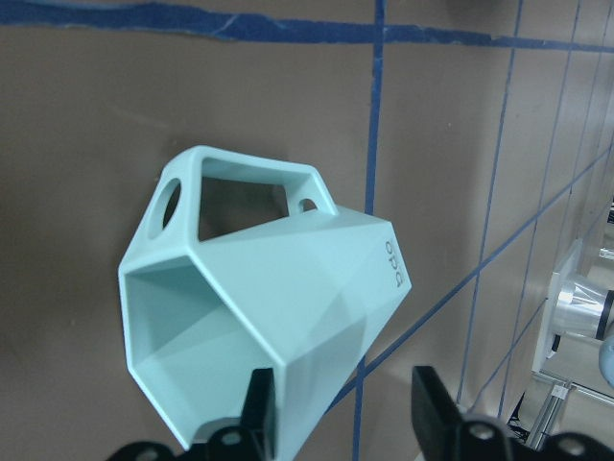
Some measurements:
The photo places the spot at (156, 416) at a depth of 190 mm.
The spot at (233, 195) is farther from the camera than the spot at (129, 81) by 47 mm.
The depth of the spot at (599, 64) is 786 mm.
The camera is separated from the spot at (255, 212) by 207 mm.
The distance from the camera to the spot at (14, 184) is 128 mm.
